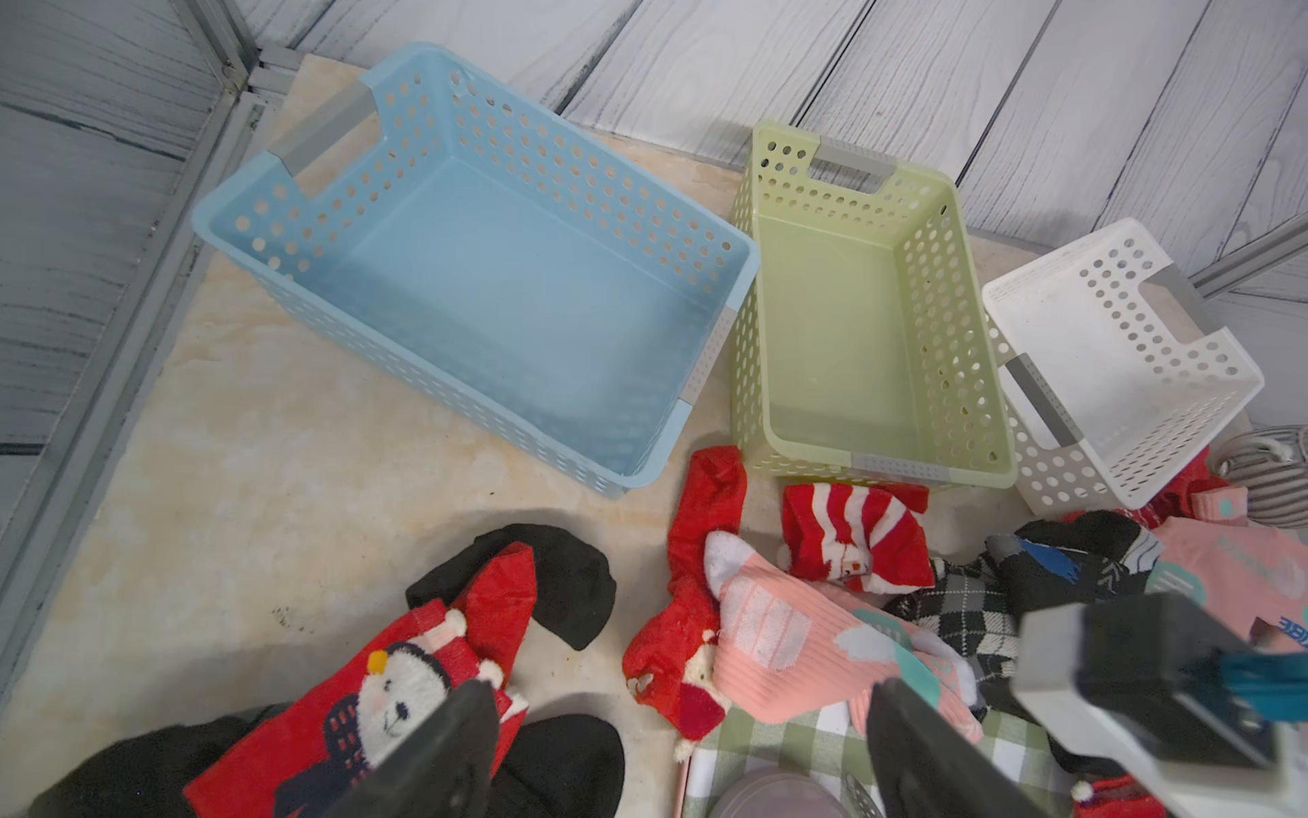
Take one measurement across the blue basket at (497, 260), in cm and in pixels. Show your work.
Physical size ≈ 30.0 cm
Edges: (285, 135), (704, 379)
Size in the image = √((704 − 285)² + (379 − 135)²) = 485 px
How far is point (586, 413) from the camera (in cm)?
35.6
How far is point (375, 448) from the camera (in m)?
0.31
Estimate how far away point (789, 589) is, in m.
0.28
